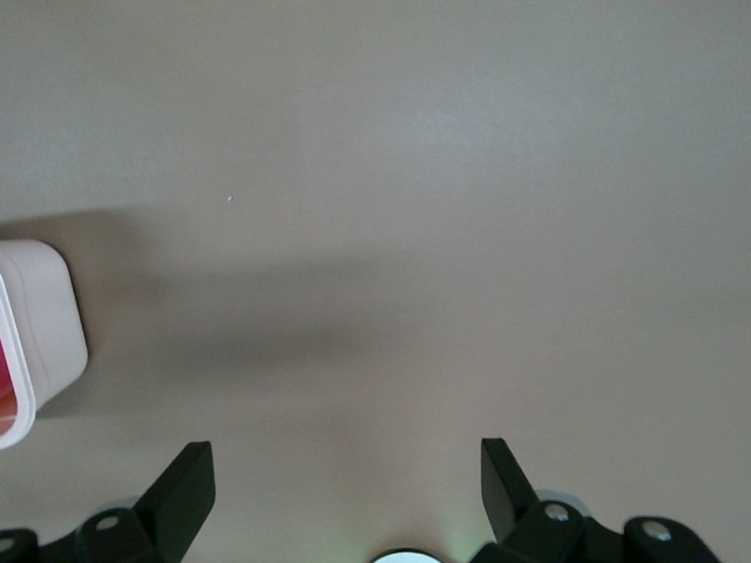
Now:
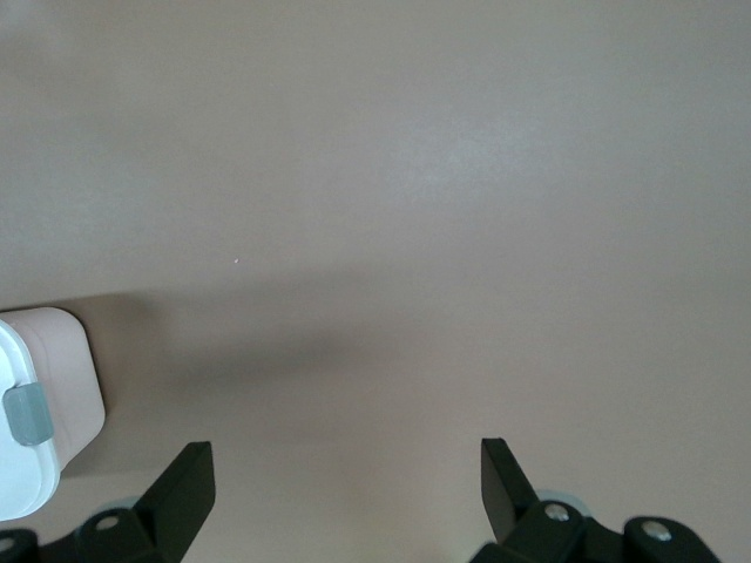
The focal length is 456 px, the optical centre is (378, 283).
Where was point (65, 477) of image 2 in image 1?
[42, 417]
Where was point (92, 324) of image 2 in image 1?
[74, 256]
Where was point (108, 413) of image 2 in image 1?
[91, 353]
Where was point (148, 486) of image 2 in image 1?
[132, 431]
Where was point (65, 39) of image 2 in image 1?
out of view
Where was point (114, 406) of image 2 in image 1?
[97, 345]
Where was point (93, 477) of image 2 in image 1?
[75, 420]
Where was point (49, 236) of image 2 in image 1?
[30, 162]
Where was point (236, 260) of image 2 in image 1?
[229, 198]
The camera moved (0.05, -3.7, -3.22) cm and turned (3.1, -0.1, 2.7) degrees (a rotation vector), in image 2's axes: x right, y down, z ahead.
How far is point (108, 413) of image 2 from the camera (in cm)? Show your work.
In image 1: (91, 353)
Lens distortion: small
Corrected for the turn = (91, 353) rotated by (-3.1, 0.1, -2.7) degrees = (93, 392)
Disparity in y = 392 - 413 = -21 px
Pixels from centre = 392 - 283 = 109 px
Depth = (focal length · move down - pixels from centre · move ahead) / disparity = (456 · (-3.7) - 109 · (-3.22)) / (-21) = (-1687.2 - (-350.98)) / (-21) = -1336.22 / (-21) = 63.6 cm
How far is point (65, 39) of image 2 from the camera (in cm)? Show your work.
In image 1: out of view, so can't triangulate
Depth ≈ 55.9 cm
